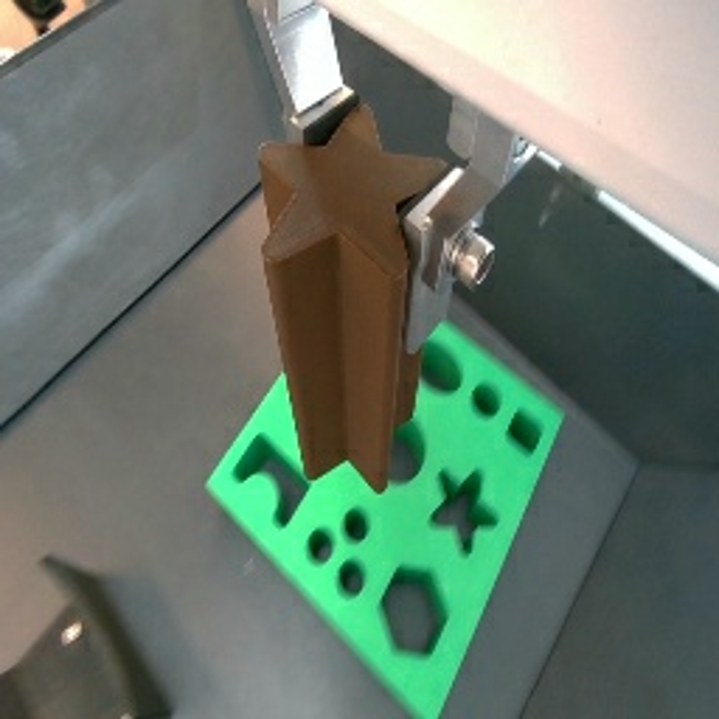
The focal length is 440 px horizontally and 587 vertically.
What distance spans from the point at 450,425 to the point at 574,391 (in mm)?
153

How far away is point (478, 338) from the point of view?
493 millimetres

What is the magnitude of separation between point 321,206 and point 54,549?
434mm

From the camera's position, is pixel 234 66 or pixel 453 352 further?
pixel 234 66

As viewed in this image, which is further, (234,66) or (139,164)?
(234,66)

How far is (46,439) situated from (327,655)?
330mm

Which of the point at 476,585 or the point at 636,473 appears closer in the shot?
the point at 476,585

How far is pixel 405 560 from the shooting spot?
0.35 meters

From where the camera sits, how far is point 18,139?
44.5 centimetres

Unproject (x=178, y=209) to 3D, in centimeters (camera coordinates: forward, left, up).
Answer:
(52.4, 20.8, 13.5)

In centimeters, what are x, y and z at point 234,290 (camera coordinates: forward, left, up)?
(51.6, 13.8, 6.1)

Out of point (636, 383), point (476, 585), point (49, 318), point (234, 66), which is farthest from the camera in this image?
point (234, 66)

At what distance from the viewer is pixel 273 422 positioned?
40.0cm

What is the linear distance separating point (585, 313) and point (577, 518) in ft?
0.48

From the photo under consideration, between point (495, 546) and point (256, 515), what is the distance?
0.654 ft

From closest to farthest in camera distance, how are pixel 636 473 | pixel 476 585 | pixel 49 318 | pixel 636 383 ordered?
pixel 476 585 → pixel 636 383 → pixel 636 473 → pixel 49 318

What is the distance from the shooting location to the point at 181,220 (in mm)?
526

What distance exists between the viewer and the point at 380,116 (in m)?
0.48

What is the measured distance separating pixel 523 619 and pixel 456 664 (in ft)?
0.30

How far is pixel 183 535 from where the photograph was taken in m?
0.41

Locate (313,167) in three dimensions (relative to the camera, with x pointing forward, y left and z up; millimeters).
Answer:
(124, 11, 41)

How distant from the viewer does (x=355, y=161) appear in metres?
0.12

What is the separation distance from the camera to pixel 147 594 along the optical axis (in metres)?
0.39
